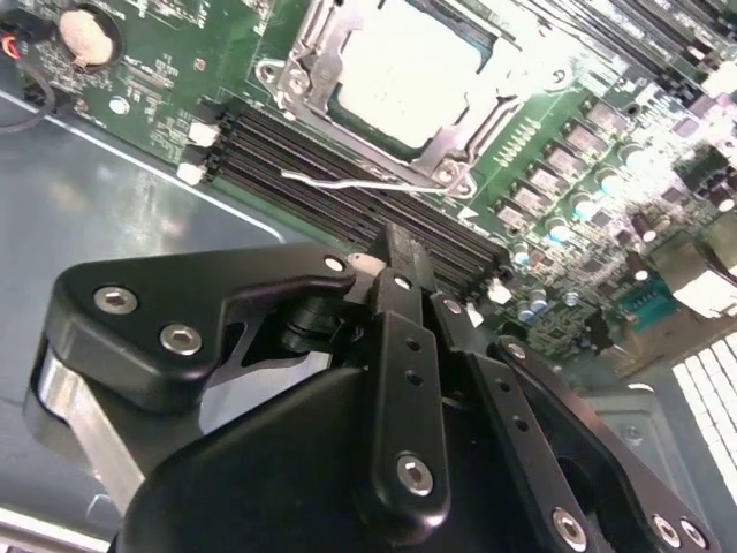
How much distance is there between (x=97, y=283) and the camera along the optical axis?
72mm

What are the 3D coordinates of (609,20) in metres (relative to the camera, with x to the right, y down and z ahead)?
(0.083, -0.086, 0.153)

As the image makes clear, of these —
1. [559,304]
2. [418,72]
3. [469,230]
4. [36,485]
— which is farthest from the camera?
[559,304]

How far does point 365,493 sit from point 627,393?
0.193 m

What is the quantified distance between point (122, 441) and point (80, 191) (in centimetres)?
15.5

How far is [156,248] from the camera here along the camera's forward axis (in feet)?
0.601

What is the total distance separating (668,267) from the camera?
7.81 inches

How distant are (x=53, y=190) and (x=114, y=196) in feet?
0.070

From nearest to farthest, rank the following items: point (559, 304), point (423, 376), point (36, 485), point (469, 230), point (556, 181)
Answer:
1. point (423, 376)
2. point (36, 485)
3. point (556, 181)
4. point (469, 230)
5. point (559, 304)

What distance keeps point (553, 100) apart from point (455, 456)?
0.147m

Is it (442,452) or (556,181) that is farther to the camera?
(556,181)

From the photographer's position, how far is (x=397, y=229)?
0.159 metres

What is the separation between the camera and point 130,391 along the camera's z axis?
0.068 meters

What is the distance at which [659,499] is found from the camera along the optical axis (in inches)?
3.41

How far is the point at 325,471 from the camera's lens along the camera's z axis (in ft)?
0.219

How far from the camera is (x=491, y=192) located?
0.203m

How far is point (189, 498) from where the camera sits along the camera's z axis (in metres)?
0.055

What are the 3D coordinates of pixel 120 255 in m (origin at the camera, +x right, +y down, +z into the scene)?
(-0.094, -0.007, 0.173)

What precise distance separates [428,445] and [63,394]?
5.8cm

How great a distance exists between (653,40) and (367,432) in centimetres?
16.6

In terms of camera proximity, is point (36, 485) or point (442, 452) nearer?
point (442, 452)

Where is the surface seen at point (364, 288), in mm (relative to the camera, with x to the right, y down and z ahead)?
(-1, 4, 121)

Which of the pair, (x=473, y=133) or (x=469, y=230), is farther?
(x=469, y=230)
